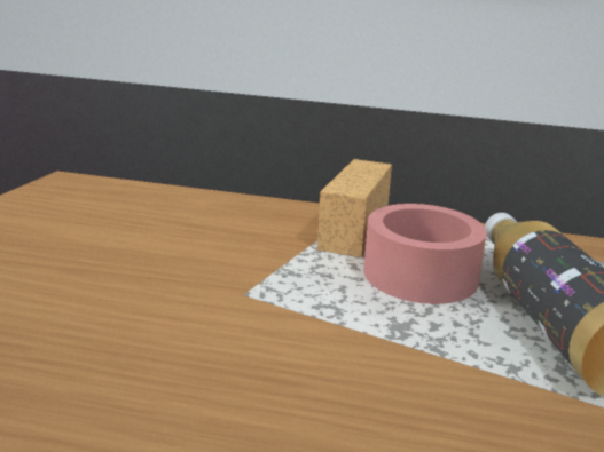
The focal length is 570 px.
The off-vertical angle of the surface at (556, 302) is 23°.
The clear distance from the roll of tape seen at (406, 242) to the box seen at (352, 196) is 0.7 cm.
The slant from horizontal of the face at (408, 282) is 90°.
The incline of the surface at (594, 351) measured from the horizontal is 90°.
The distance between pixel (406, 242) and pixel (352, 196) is 8.2 cm.
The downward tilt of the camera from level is 23°.
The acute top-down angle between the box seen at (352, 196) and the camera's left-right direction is 70°.
